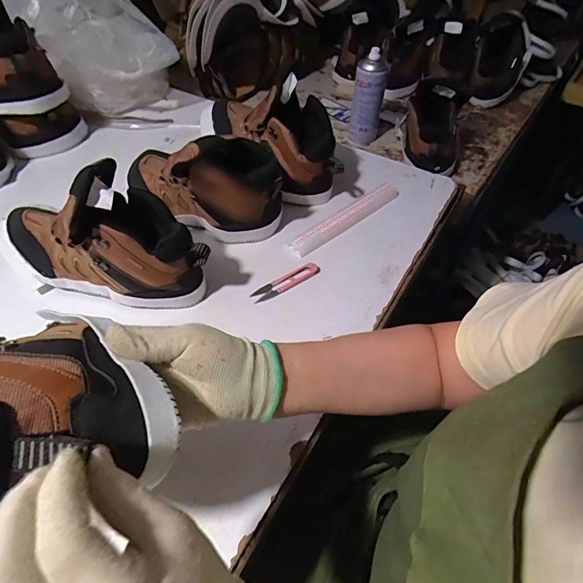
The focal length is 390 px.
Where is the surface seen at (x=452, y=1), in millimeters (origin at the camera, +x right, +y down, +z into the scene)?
(473, -853, 1144)

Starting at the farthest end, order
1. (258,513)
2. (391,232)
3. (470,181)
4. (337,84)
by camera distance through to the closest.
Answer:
(337,84)
(470,181)
(391,232)
(258,513)

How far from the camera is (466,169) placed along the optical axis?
82.1 cm

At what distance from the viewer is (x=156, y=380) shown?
0.256 meters

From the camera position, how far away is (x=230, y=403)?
0.284m

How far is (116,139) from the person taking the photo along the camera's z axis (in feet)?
2.572

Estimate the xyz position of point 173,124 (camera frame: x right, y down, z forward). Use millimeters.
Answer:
(-247, -348, 814)

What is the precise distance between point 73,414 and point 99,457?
37mm

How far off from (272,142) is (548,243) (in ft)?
4.133

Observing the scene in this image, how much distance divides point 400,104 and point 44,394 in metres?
1.045

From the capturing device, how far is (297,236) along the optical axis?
1.927 ft

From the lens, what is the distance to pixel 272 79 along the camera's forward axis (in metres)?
1.032

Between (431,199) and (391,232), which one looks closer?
(391,232)

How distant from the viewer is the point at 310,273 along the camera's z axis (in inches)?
21.76

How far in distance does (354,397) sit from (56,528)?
24.2 cm

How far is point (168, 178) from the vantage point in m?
0.564

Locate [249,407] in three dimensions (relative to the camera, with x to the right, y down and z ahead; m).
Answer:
(-0.032, 0.087, 0.293)

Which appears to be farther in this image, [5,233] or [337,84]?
[337,84]

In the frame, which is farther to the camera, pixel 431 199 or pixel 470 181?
pixel 470 181

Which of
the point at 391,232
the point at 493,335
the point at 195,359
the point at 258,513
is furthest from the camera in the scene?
the point at 391,232

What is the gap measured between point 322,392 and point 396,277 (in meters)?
0.279

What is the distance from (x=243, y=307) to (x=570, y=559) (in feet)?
1.341

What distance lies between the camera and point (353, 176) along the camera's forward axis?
690mm
